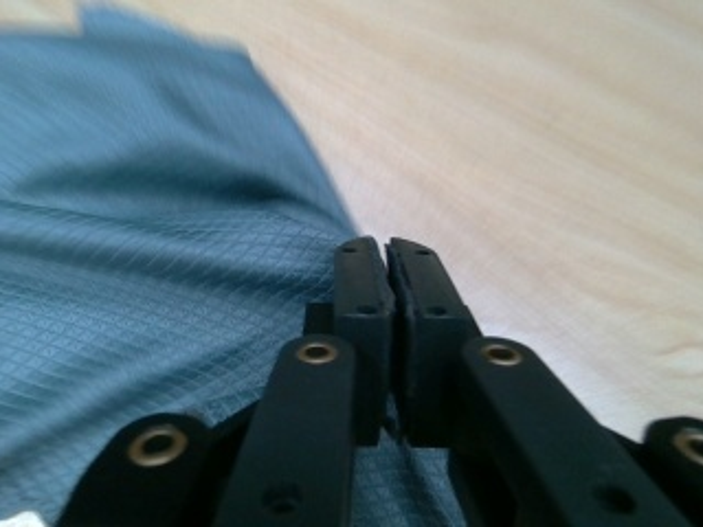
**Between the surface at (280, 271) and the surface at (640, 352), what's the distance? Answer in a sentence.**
The distance separating the surface at (280, 271) and the surface at (640, 352) is roughly 10.1 centimeters.

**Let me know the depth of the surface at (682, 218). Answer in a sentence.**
Seen from the camera, the surface at (682, 218) lies at a depth of 15.2 centimeters.

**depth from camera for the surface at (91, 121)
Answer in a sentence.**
The estimated depth of the surface at (91, 121) from the camera is 12.4 centimeters.

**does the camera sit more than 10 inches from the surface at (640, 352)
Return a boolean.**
false

